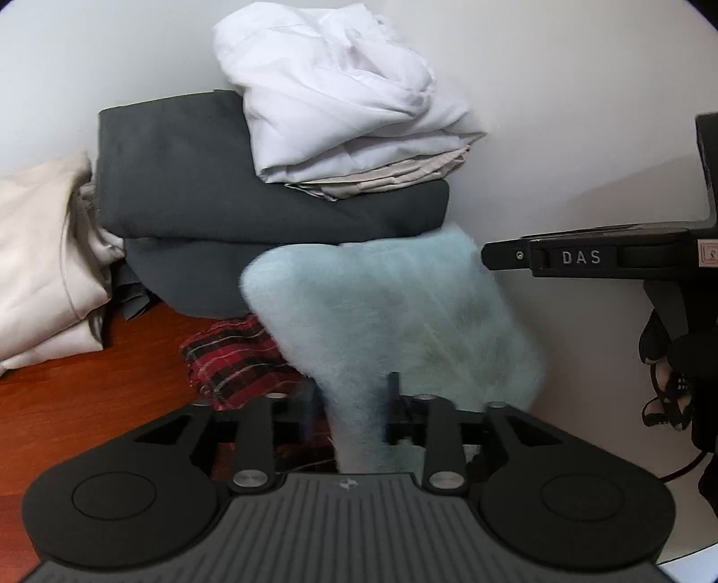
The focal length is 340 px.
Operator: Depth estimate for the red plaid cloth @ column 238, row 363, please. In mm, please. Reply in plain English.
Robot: The red plaid cloth @ column 238, row 363 sits 173 mm from the camera.
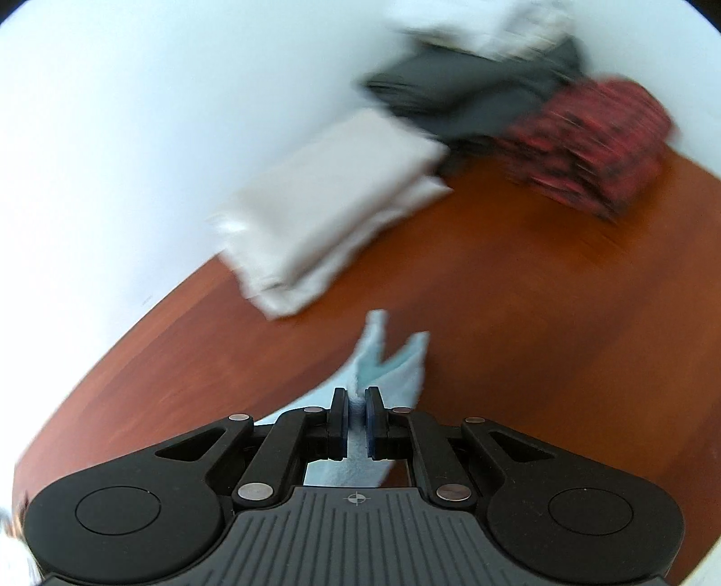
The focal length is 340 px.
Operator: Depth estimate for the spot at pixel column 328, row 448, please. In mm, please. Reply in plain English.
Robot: The spot at pixel column 328, row 448 sits 92 mm from the camera.
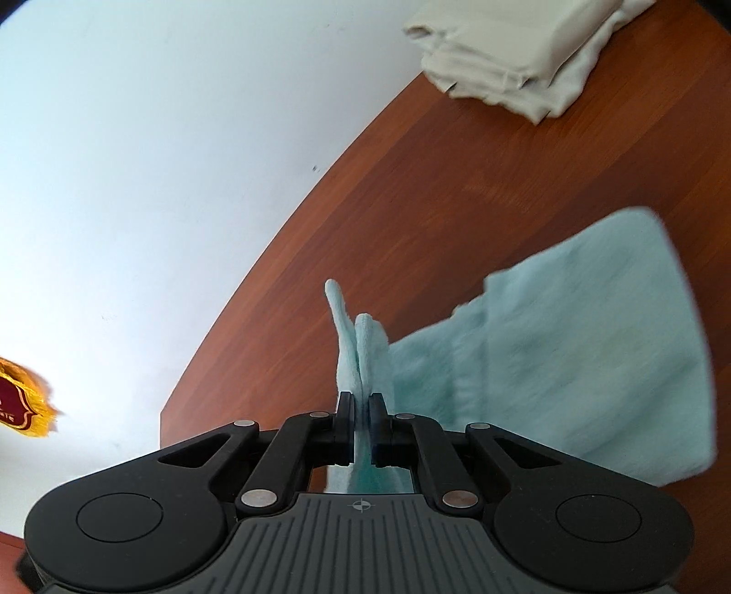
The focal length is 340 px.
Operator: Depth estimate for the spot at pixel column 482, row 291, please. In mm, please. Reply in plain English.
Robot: The spot at pixel column 482, row 291 sits 266 mm from the camera.
